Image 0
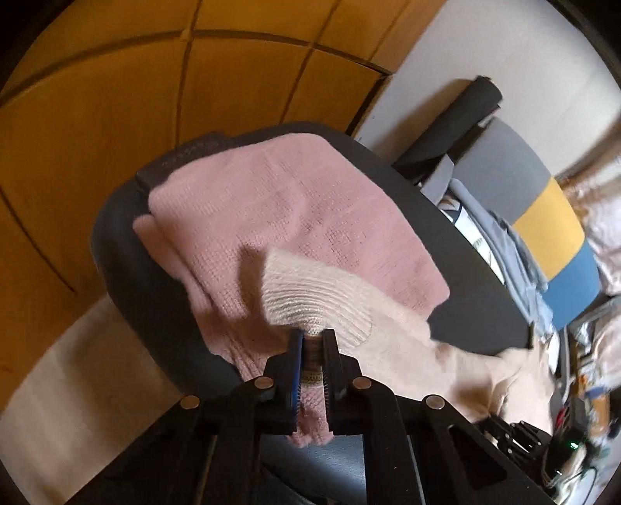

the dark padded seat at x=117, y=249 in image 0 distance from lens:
7.5 inches
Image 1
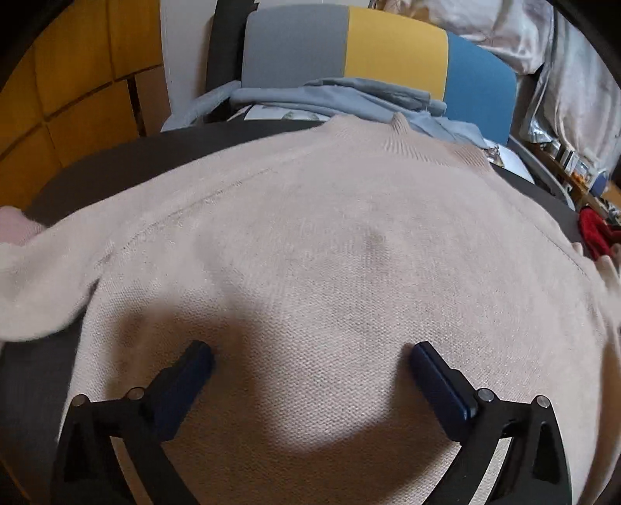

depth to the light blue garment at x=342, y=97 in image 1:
21.3 inches
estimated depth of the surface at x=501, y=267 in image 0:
26.1 inches
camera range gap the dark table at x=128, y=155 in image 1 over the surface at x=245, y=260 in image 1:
4.9 inches
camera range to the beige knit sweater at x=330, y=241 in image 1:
6.2 inches
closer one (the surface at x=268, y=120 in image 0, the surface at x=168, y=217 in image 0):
The surface at x=168, y=217 in image 0
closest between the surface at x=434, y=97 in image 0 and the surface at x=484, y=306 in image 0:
The surface at x=484, y=306 in image 0
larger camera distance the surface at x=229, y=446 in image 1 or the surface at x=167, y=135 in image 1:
The surface at x=167, y=135 in image 1
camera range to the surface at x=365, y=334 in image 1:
4.7 inches
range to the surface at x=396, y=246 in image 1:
6.1 inches
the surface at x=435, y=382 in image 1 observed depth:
3.1 inches
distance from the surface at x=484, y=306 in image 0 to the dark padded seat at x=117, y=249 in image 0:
23.4 inches
